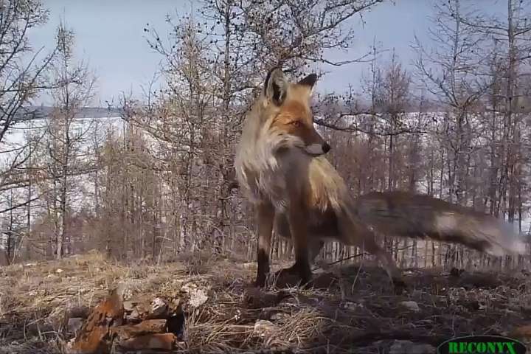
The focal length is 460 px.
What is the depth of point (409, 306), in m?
2.809
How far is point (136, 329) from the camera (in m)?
2.156
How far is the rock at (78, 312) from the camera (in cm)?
262.7
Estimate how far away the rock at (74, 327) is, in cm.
233.6
